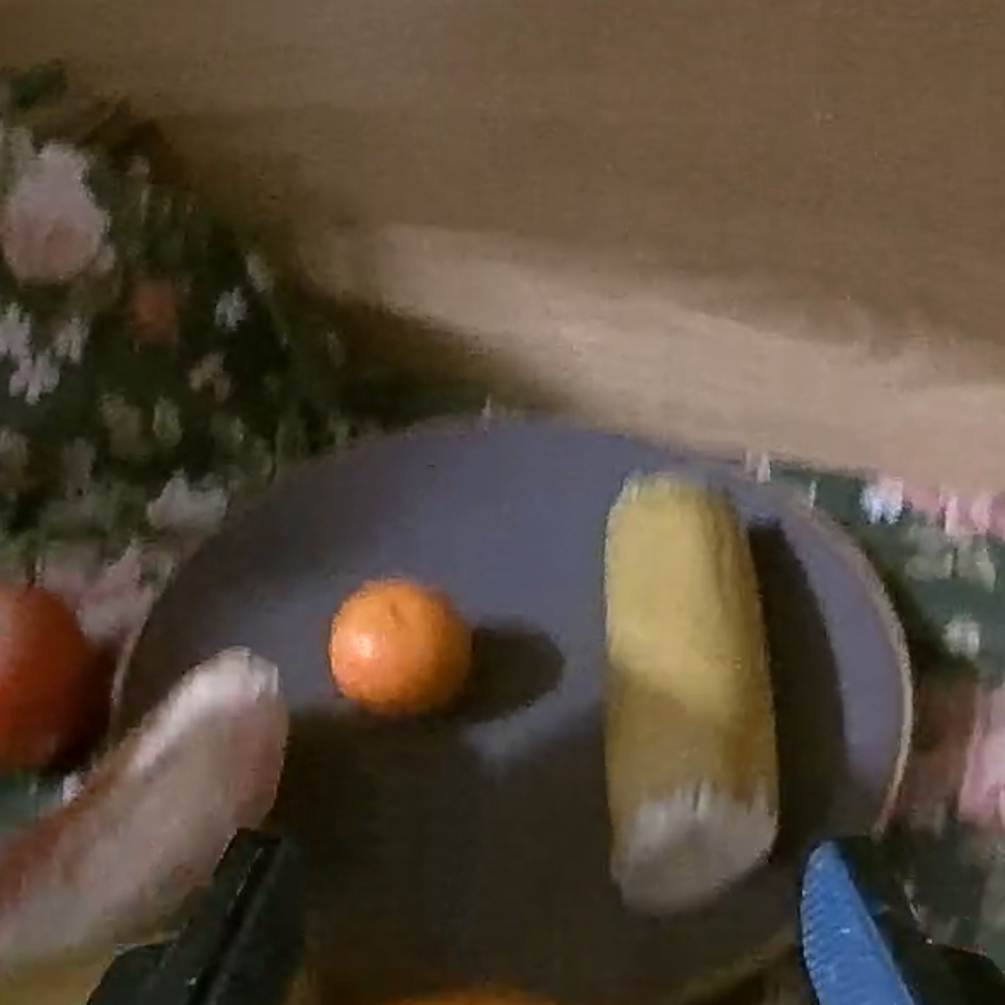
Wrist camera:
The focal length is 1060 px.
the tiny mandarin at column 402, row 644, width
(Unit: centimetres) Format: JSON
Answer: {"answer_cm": 3.4}
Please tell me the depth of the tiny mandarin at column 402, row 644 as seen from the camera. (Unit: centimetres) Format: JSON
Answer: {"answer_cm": 24.4}
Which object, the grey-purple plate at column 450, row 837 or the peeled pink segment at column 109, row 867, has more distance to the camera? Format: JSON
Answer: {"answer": "grey-purple plate"}
